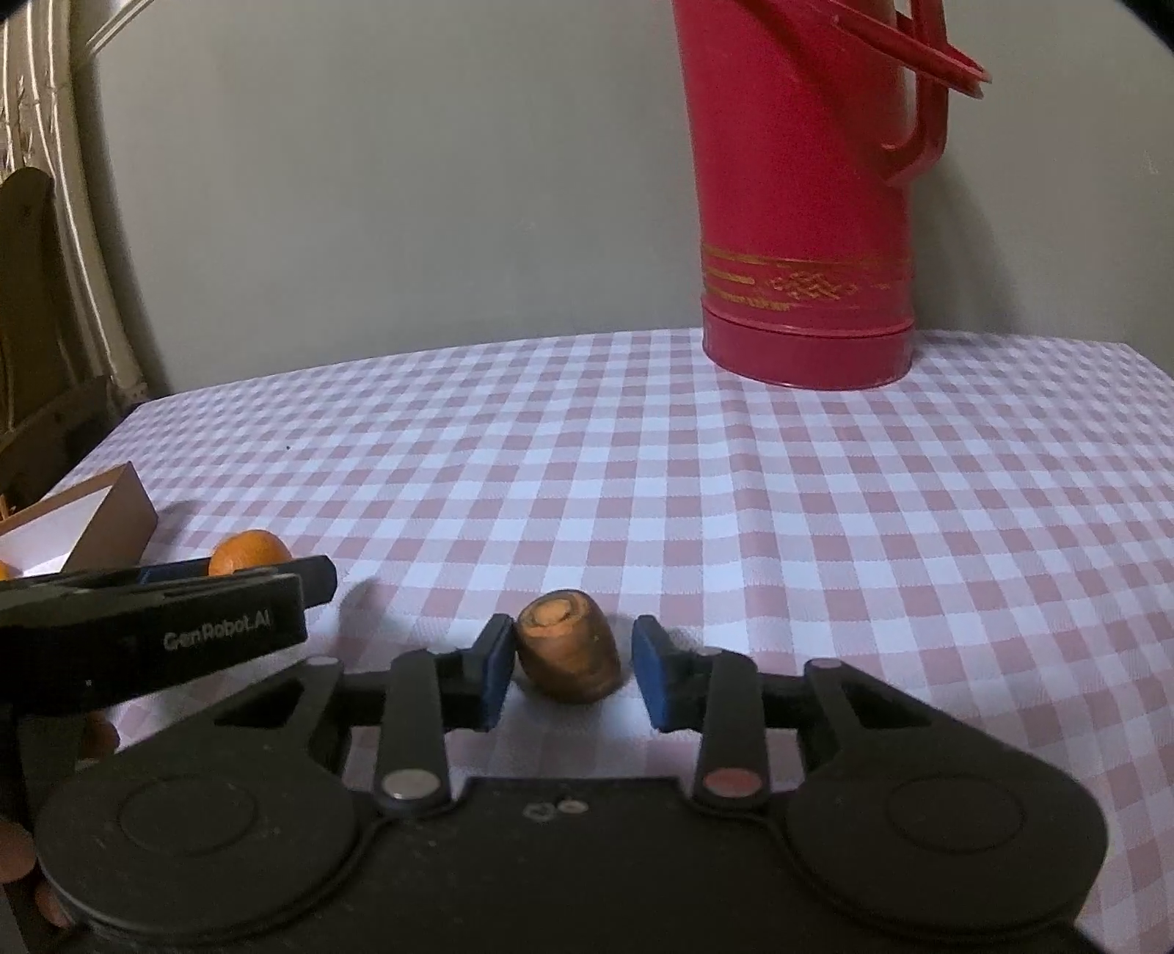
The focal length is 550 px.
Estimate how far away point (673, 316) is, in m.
0.436
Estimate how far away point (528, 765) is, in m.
0.141
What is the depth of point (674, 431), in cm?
28.3
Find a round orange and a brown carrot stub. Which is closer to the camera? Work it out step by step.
Round orange: at (254, 548), depth ≈ 19.3 cm
Brown carrot stub: at (569, 657), depth ≈ 13.3 cm
Compare the depths: 13.3 < 19.3
Closer: brown carrot stub
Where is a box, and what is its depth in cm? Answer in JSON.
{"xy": [103, 528], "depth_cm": 21.8}
